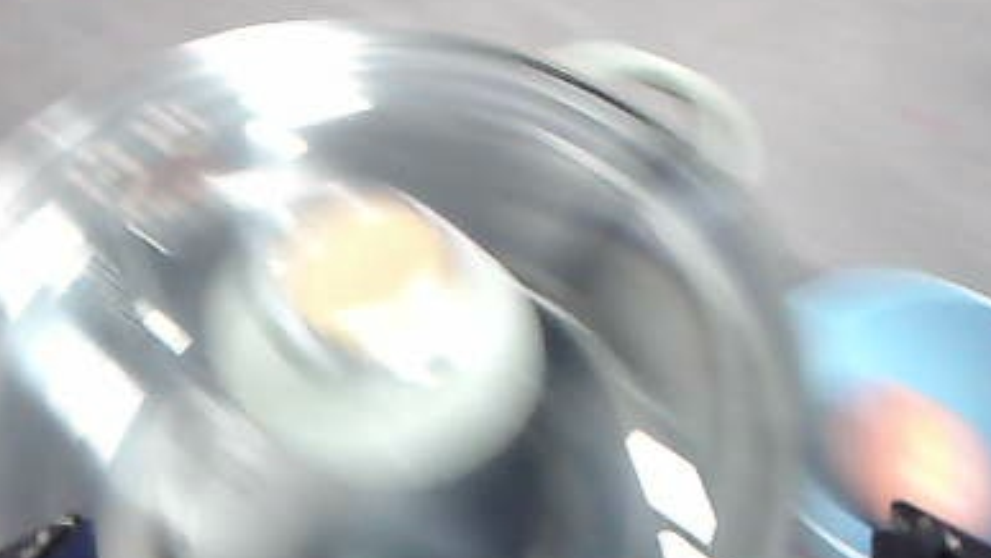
Prompt: Splitting the picture with one vertical line so the brown egg seen at (894,444) and the lid seen at (387,336) land on different sides, which side gets the lid seen at (387,336): right or left?
Response: left

Prompt: If the brown egg seen at (894,444) were exchanged with the lid seen at (387,336), would the brown egg seen at (894,444) have to travel rightward in the camera's view?
Response: no

